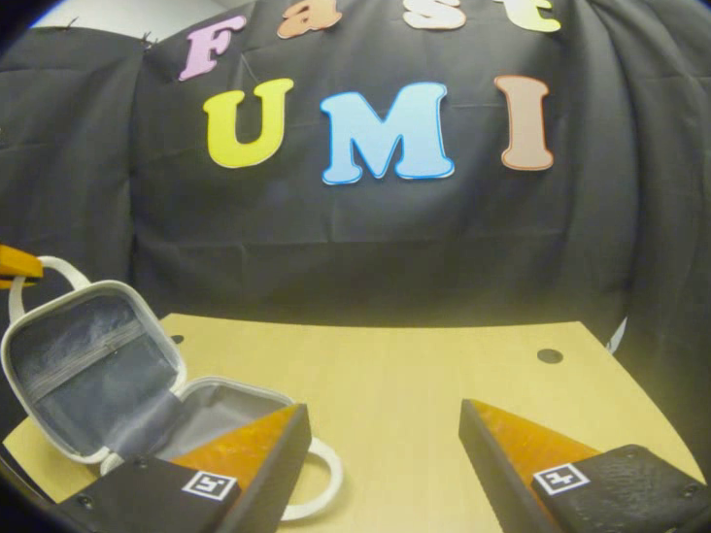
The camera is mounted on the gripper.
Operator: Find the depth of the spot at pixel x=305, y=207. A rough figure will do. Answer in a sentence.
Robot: Along the camera's viewing axis, the spot at pixel x=305, y=207 is 85 centimetres out.
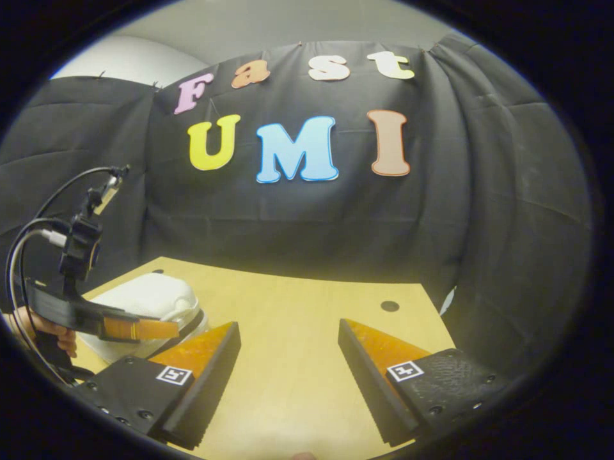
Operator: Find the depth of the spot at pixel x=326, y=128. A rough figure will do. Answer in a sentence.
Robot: Along the camera's viewing axis, the spot at pixel x=326, y=128 is 73 centimetres out.
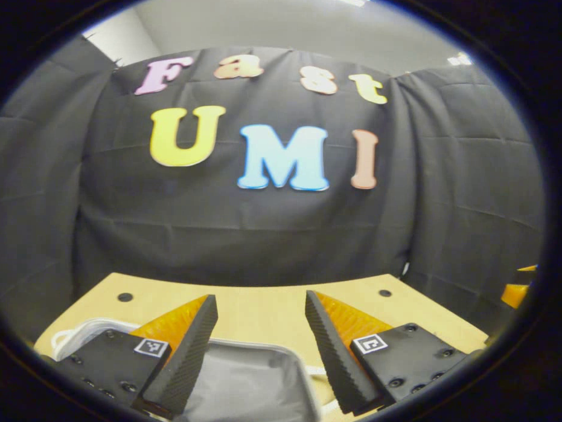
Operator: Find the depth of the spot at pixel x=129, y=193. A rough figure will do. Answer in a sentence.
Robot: Along the camera's viewing axis, the spot at pixel x=129, y=193 is 72 centimetres out.
